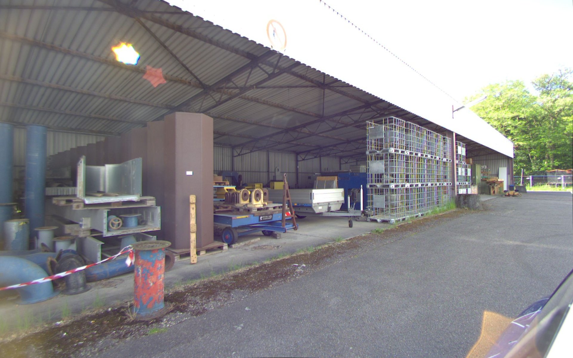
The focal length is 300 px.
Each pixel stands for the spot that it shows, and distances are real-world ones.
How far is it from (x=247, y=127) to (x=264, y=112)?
2.91 meters

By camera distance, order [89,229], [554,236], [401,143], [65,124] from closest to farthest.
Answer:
[89,229], [554,236], [401,143], [65,124]

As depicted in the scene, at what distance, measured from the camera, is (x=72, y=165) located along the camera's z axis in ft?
36.3

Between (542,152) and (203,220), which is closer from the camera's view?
(203,220)

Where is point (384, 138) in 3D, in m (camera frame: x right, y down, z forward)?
(3.83, -1.35, 11.12)

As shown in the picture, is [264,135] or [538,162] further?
[538,162]

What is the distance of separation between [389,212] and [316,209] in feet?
12.6

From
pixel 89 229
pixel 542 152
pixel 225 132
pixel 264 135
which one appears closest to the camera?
pixel 89 229

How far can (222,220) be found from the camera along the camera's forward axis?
644 centimetres

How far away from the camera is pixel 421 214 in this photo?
1134 cm

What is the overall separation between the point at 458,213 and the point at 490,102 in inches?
1650

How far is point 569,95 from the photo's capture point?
142 ft

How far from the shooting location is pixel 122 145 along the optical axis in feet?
25.7

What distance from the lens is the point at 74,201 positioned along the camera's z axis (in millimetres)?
4591

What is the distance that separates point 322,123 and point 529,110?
5011 centimetres

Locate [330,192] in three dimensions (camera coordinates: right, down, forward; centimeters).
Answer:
(158, 55, 974)

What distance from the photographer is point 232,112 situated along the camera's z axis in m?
15.0

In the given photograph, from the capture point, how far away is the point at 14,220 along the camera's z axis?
510 centimetres

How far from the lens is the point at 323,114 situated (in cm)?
1680

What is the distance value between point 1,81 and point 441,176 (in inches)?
695

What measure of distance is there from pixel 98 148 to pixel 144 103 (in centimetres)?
389

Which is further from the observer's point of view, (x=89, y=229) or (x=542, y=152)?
(x=542, y=152)

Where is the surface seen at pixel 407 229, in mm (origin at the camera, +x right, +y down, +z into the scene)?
(3690, 1521, 8738)
